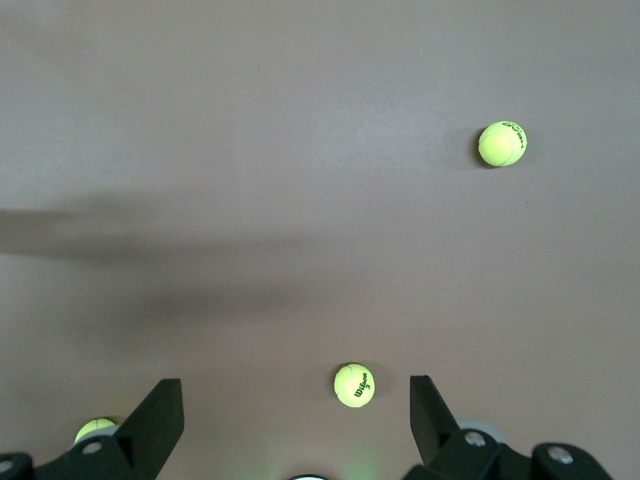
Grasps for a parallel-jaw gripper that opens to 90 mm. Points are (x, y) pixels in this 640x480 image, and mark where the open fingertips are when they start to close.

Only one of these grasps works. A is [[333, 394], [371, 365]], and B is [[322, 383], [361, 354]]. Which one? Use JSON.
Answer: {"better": "A", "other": "slips"}

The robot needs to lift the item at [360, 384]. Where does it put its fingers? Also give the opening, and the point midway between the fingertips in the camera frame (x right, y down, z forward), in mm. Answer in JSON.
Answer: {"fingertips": [[329, 385], [379, 379]], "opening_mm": 86, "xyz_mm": [54, 241, 662]}

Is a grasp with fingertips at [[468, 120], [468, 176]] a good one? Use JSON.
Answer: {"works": false, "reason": "misses"}

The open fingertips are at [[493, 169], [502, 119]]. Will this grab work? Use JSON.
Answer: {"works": true}

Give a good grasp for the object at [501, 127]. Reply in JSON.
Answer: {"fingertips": [[498, 115], [501, 172]]}

